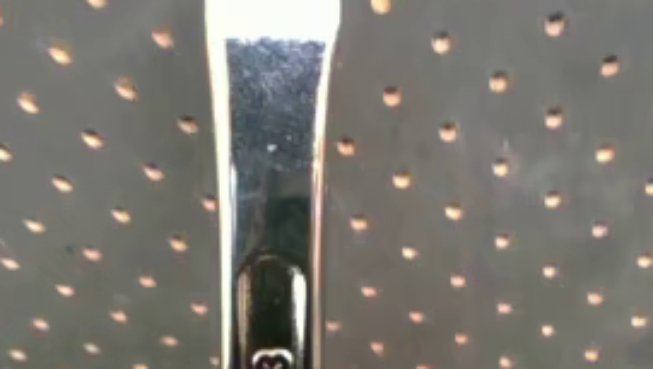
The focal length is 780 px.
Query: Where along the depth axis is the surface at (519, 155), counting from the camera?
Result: 20.8 cm
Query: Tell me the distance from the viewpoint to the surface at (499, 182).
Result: 21.3 cm
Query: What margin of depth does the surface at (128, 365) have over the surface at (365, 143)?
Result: 5.2 cm
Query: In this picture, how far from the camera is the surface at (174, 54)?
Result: 18.6 cm
